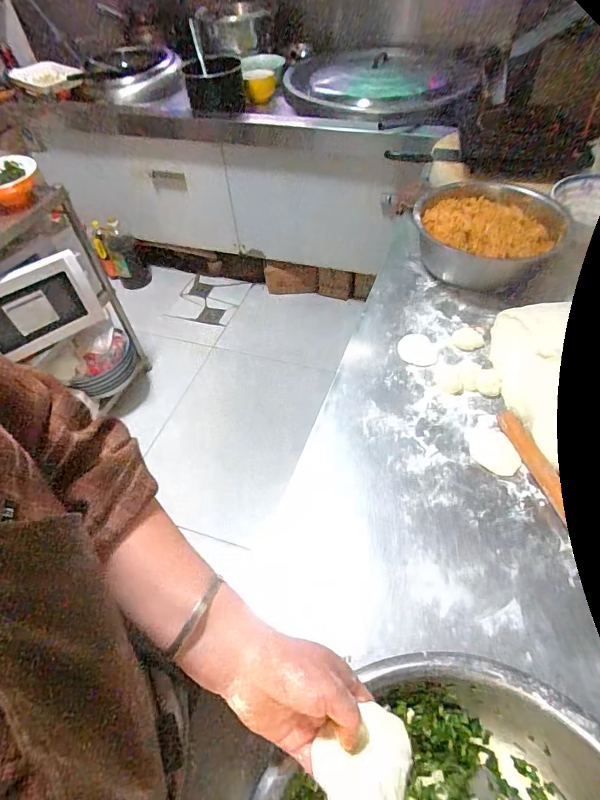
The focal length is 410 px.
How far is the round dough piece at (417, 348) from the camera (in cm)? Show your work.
Edge pixels: (396, 350), (438, 350)
Physical size ≈ 7.3 cm
Size in pixels = 438 − 396 = 42 px
Distance = focal length × physical size / size in pixels = 410 × 7.3 / 42 = 71.3 cm
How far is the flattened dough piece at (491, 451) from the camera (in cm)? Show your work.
Edge pixels: (469, 432), (518, 470)
Physical size ≈ 8.9 cm
Size in pixels = √((518 − 469)² + (470 − 432)²) = 62 px
Distance = focal length × physical size / size in pixels = 410 × 8.9 / 62 = 58.9 cm
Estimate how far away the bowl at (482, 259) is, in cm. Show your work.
Edge pixels: (413, 218), (571, 219)
Physical size ≈ 32.7 cm
Size in pixels = √((571 − 413)² + (219 − 218)²) = 158 px
Distance = focal length × physical size / size in pixels = 410 × 32.7 / 158 = 84.9 cm
